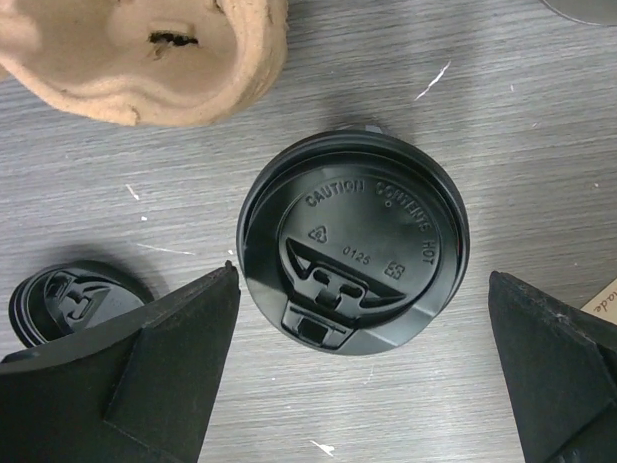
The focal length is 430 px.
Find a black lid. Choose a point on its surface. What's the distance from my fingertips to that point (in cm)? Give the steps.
Where the fingertips would meet: pixel (362, 277), depth: about 14.9 cm
Black lid: pixel (353, 237), depth: about 15.4 cm
Ahead = object depth - fingertip depth = 15.4 - 14.9 = 0.5 cm
Right of the fingertips: about -0.3 cm
Down from the fingertips: about -1.4 cm
Straight-line distance = sqrt(ahead^2 + right^2 + down^2) = sqrt(0.5^2 + (-0.3)^2 + (-1.4)^2) = 1.5 cm
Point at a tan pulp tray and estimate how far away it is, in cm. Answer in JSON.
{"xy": [135, 53], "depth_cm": 17.7}
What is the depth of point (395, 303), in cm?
16.3
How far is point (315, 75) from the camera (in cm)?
22.8
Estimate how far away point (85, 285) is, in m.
0.279
